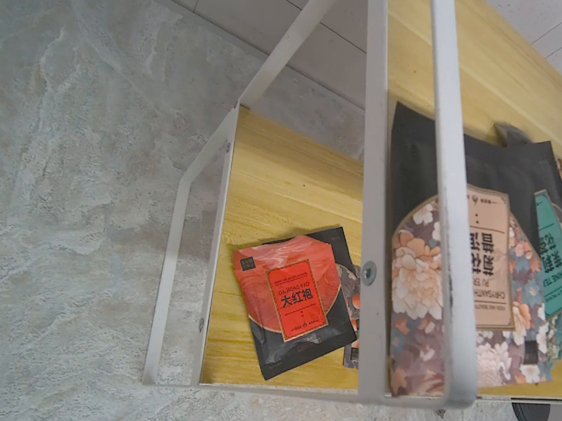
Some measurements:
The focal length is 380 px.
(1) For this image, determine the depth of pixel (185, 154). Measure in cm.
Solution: Maybe 46.3 cm.
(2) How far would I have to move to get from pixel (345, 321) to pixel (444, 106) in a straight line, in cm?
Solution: About 20.4 cm apart.
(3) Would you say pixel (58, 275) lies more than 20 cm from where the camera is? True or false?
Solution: true
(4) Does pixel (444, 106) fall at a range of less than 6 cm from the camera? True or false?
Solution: false
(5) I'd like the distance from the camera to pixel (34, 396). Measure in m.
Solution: 0.341 m or so.
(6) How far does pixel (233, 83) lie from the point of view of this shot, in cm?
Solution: Estimated at 51.9 cm.
